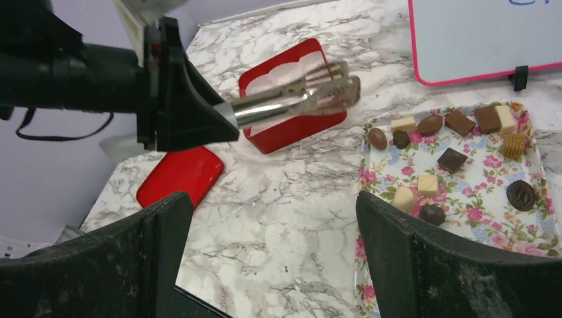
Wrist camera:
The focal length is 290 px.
**Starting from the middle of the photo, should the arm slide right or left to touch the floral tray seen at x=482, y=220?**
right

**If the camera panned left, would the floral tray seen at x=482, y=220's distance from the centre of the view grow?**
yes

